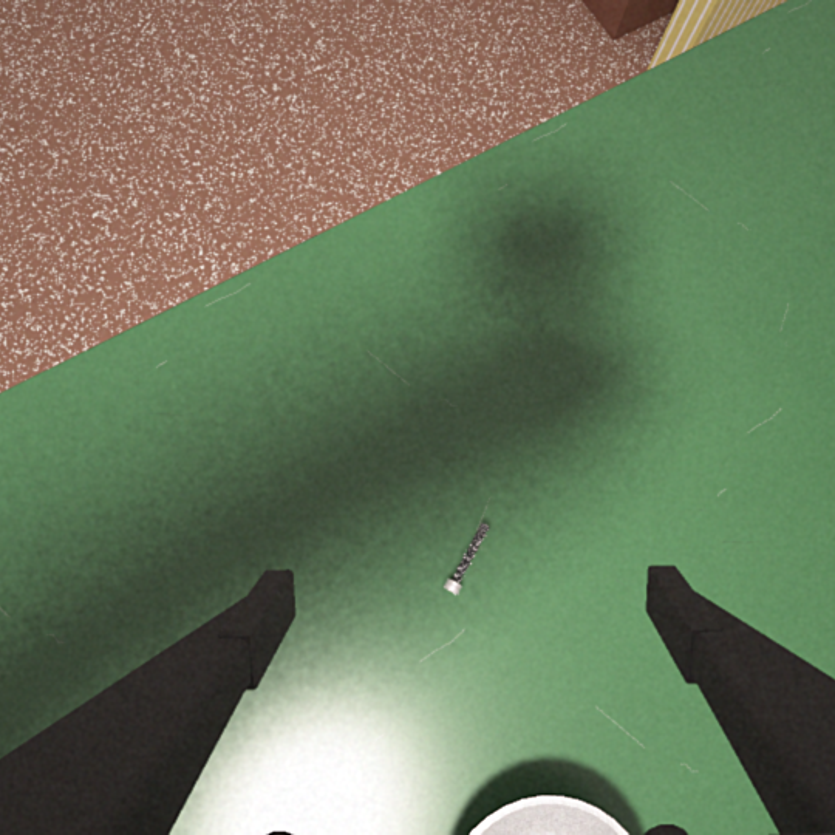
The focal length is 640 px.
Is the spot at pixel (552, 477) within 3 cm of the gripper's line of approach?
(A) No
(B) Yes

A

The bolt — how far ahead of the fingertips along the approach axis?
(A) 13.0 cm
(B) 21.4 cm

B

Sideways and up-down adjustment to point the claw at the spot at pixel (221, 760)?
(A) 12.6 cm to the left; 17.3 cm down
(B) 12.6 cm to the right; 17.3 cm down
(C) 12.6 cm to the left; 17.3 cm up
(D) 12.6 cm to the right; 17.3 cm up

A

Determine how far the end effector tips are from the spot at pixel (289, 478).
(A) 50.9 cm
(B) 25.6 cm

B

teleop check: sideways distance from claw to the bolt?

0.2 cm to the left

